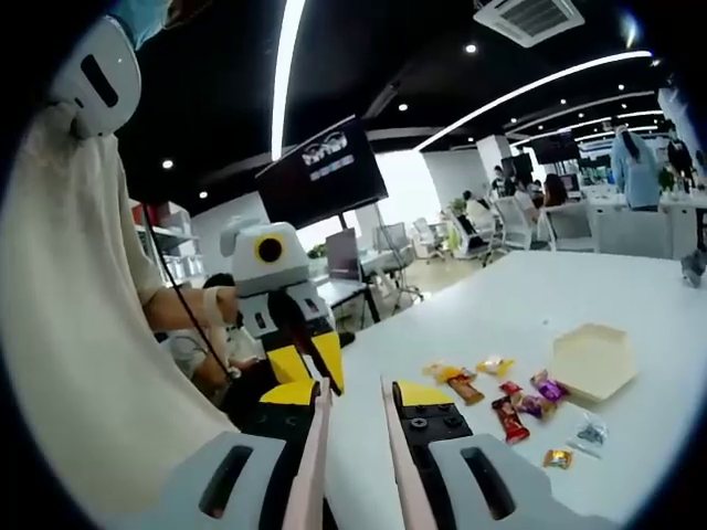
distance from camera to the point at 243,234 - 0.197 metres
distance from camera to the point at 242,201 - 4.156 metres
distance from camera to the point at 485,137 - 4.924 metres
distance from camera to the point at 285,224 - 0.208 metres
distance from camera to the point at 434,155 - 5.254 metres
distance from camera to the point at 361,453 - 0.306 metres
